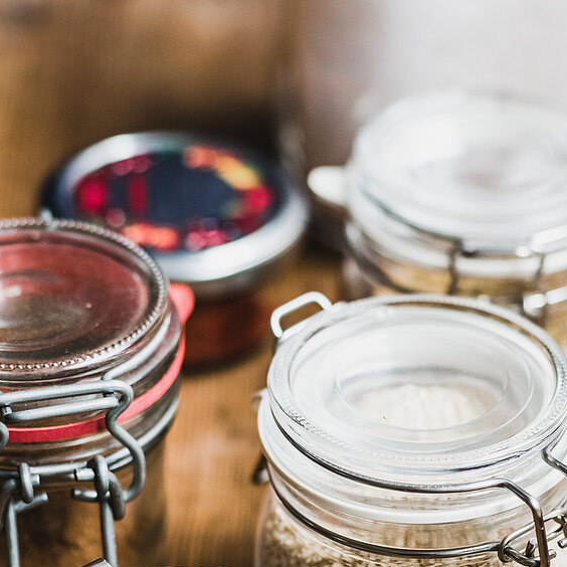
<question>I need to know: is the metal screw-top lid located at (185, 205) over 30 cm from the camera? Reply YES or NO.</question>
<answer>YES</answer>
<question>How far is the metal wire clamp located at (33, 477) from the metal screw-top lid located at (185, 205)?</question>
<answer>Around 16.0 cm</answer>
<question>Which is closest to the camera between the clear glass lid with tab located at (418, 408) and the spot at pixel (213, 464)?</question>
<answer>The clear glass lid with tab located at (418, 408)</answer>
